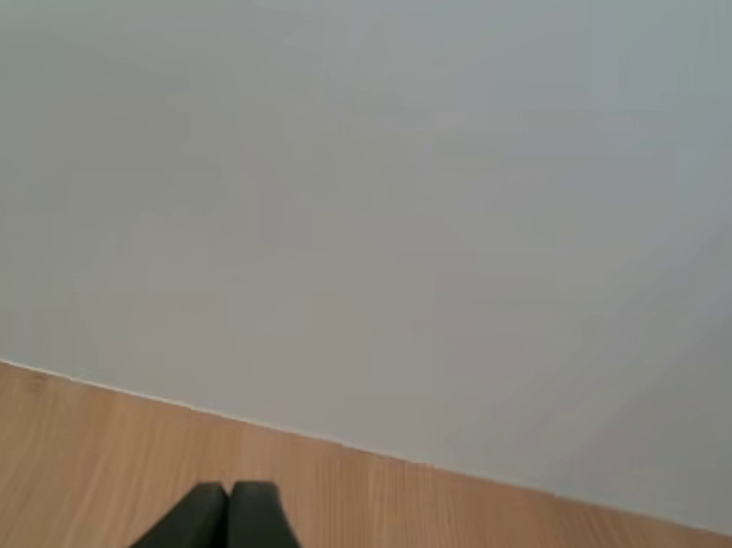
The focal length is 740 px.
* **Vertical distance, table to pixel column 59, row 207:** 12cm.
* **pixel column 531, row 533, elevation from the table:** 0cm.
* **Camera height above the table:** 31cm.
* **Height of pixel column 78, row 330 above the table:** 4cm.
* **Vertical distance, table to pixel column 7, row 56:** 19cm.
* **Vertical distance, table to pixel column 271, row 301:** 9cm.
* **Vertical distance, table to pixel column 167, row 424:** 0cm.
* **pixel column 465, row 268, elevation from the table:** 15cm.
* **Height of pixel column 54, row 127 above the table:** 16cm.
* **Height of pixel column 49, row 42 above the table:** 21cm.
